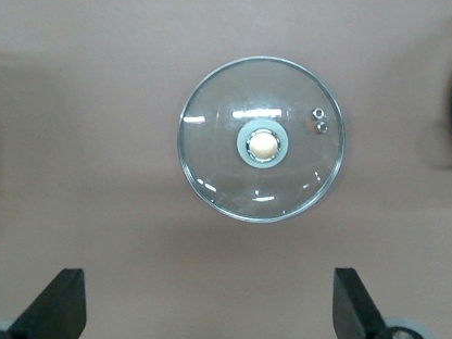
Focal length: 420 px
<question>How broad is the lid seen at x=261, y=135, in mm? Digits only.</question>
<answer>238</answer>
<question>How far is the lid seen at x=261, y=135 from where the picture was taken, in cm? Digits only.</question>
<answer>57.7</answer>
